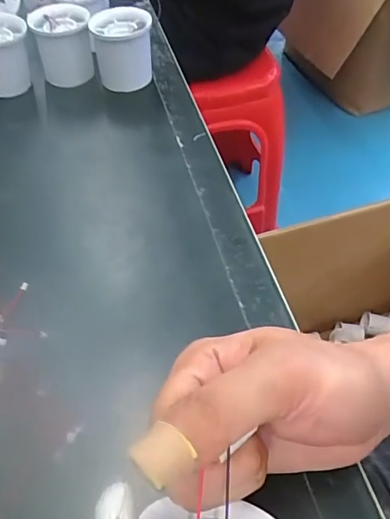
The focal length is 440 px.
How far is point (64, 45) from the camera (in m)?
0.398
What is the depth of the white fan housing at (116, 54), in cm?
41.4
